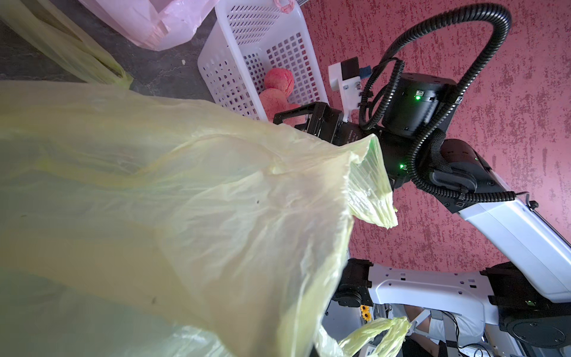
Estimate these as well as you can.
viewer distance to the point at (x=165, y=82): 26 cm
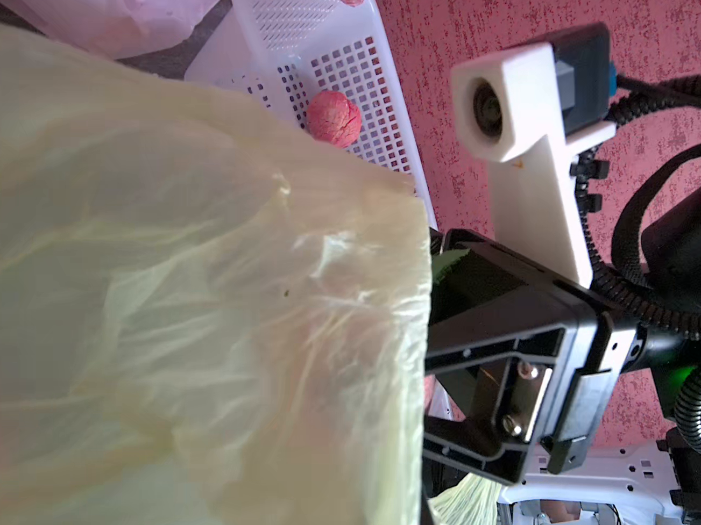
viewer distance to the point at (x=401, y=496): 7 cm
